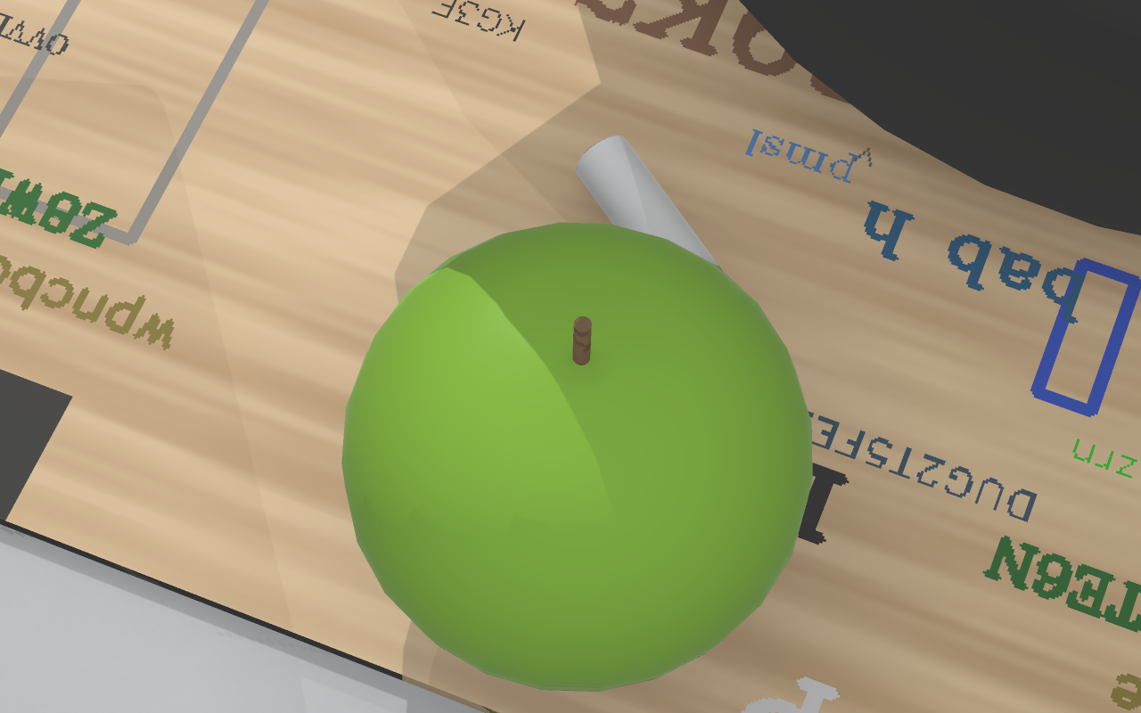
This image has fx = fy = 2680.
- If I'm looking through this camera, how far away is the surface at (373, 390)? I need it in inches. Tell me briefly.
- Its depth is about 15.5 inches.
- Q: distance between the surface at (529, 226) and the surface at (532, 321)? I need it in inches. Tell me briefly.
- About 3.3 inches apart.
- For this image, is the camera closer to the surface at (599, 276) or not, when compared with the surface at (1095, 47)? (yes/no)
- Yes
- In the actual world, the surface at (1095, 47) is how far from the surface at (599, 276)? I need it in inches. Tell me briefly.
- Roughly 5.2 inches in a straight line.
